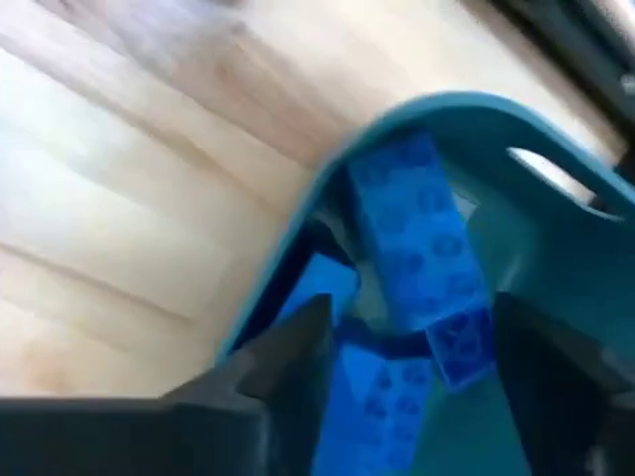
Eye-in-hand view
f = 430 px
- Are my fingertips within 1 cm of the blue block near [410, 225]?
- no
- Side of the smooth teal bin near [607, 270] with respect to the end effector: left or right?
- right
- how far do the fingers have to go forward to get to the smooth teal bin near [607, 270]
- ~5 cm
